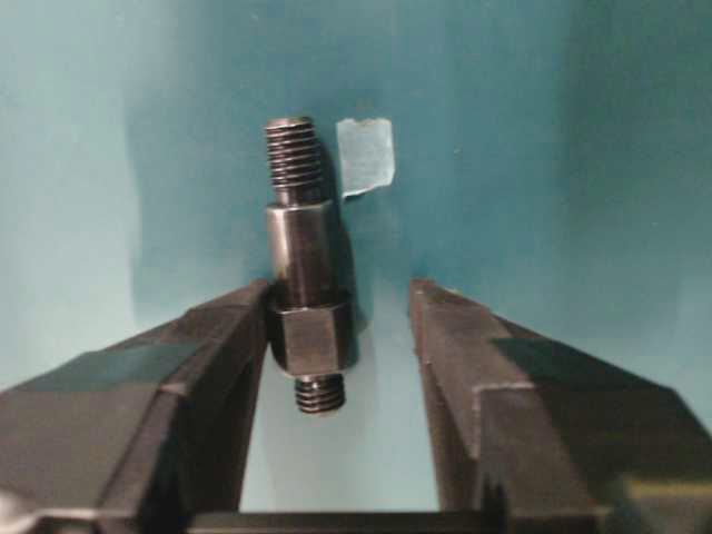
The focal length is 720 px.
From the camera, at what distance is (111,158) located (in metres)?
0.131

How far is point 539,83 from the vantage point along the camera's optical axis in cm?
12.8

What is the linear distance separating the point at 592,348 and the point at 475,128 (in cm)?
5.1

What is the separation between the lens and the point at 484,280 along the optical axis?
0.464 feet

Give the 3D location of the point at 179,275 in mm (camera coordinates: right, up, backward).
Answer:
(-33, 0, -139)

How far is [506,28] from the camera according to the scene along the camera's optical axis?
125 mm

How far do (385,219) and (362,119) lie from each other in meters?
0.019

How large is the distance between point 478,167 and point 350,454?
0.068 metres

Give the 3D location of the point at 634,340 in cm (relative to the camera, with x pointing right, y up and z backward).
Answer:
(5.7, -1.3, -14.7)

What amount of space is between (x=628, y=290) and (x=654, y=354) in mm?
16

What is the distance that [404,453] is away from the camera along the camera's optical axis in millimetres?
158

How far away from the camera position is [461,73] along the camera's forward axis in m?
0.128

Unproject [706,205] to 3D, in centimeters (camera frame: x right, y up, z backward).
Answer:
(6.7, 1.4, -13.6)

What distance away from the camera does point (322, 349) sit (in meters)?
0.153

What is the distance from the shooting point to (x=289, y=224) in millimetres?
124

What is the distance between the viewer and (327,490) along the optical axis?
0.533 feet

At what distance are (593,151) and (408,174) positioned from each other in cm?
3.4
